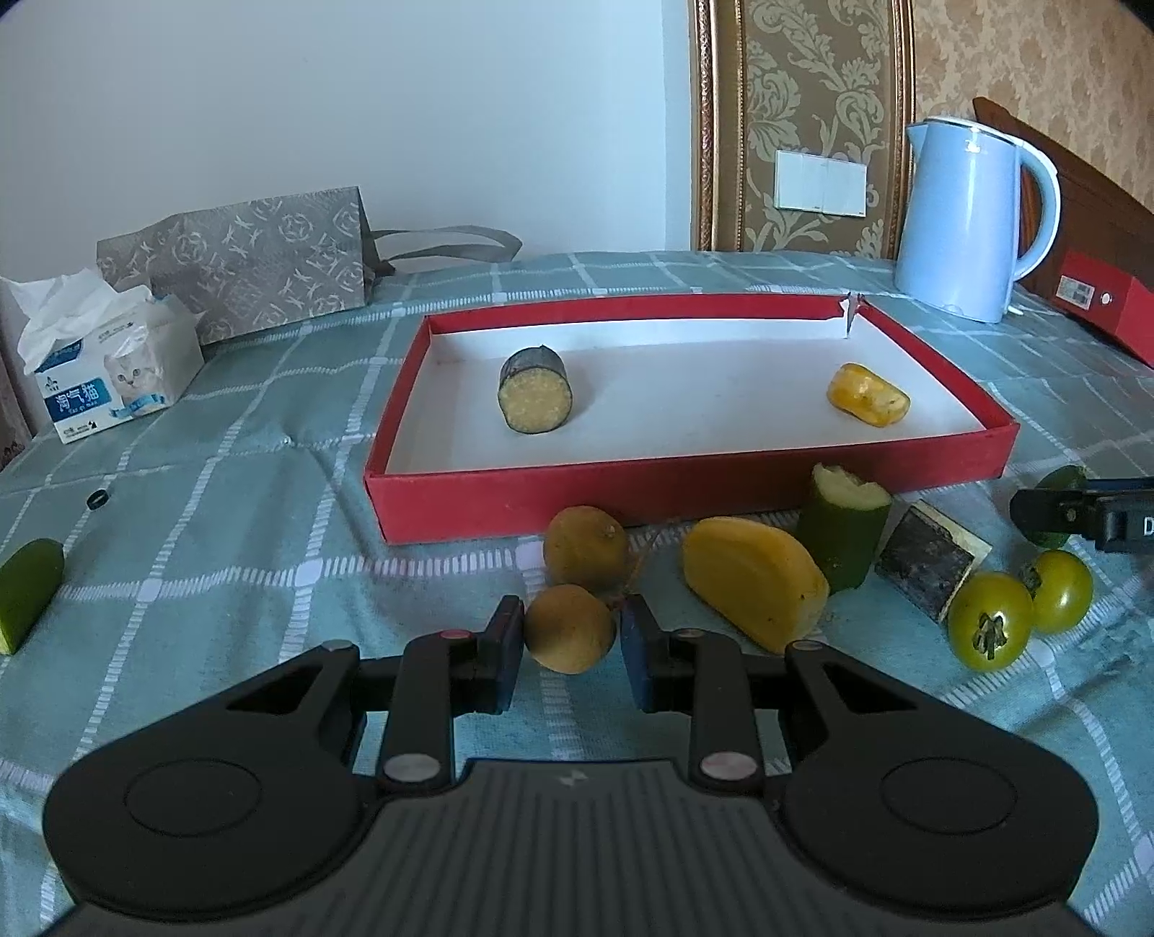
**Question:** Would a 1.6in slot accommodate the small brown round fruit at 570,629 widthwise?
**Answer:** yes

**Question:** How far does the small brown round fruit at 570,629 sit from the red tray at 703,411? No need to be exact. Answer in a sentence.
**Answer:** That's roughly 7in.

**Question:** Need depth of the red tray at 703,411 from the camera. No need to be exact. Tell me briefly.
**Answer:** 11in from the camera.

